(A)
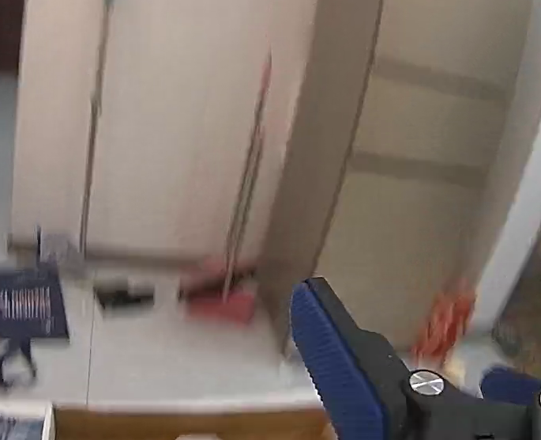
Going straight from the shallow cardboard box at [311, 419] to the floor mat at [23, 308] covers 1.3 m.
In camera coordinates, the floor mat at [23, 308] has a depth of 1.4 m.
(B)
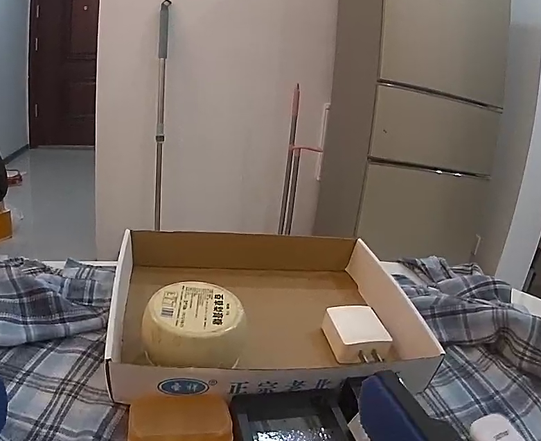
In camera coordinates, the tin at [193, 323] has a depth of 0.3 m.
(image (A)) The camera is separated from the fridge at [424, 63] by 1.2 m.
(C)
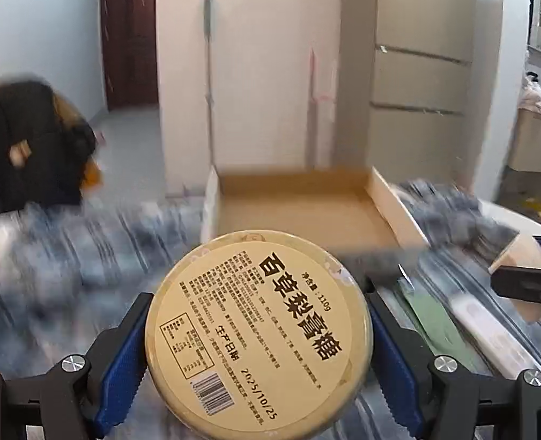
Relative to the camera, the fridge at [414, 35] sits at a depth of 1.1 m.
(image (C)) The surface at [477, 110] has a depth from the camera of 1.5 m.
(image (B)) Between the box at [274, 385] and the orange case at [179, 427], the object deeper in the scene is the box.
